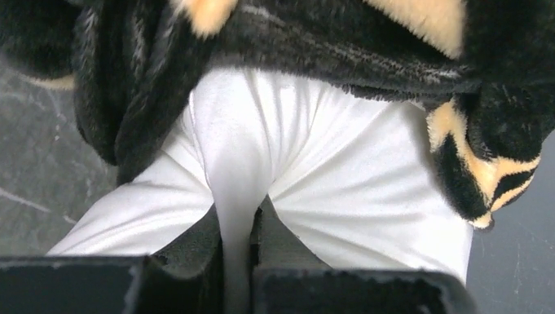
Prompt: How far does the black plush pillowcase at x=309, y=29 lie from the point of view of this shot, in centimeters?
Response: Maybe 9.4 cm.

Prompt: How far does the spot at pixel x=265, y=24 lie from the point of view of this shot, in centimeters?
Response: Maybe 9.6 cm.

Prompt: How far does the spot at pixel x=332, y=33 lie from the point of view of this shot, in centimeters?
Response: Maybe 9.4 cm.

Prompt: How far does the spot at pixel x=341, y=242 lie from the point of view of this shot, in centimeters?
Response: Maybe 15.3 cm.

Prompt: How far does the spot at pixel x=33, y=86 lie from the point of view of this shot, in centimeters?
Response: Maybe 34.5 cm.

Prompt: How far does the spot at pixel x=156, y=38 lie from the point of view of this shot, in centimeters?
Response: Maybe 10.1 cm.

